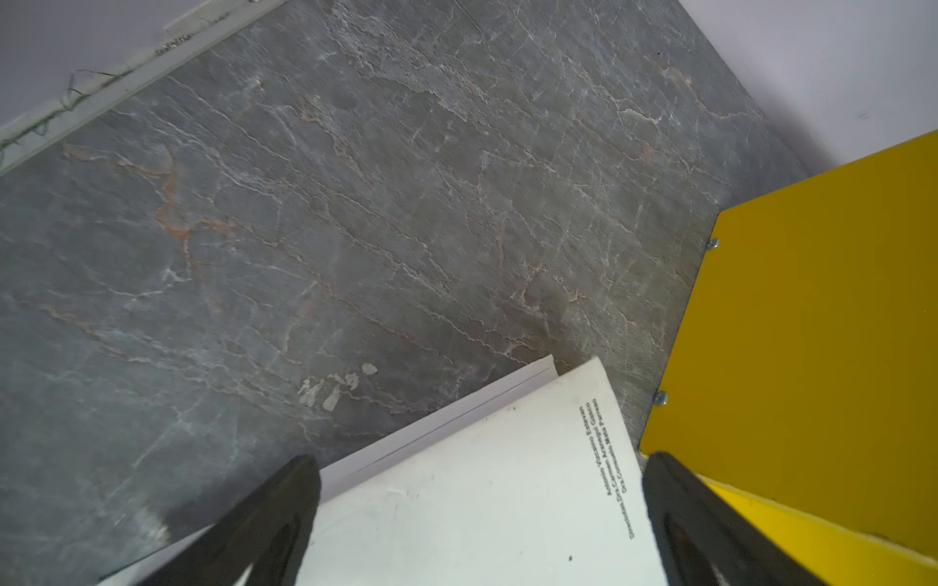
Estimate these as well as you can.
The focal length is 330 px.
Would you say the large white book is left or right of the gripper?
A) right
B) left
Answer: A
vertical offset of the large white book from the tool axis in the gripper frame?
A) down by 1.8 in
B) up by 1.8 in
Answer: A
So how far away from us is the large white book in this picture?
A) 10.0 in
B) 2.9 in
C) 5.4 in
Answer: C
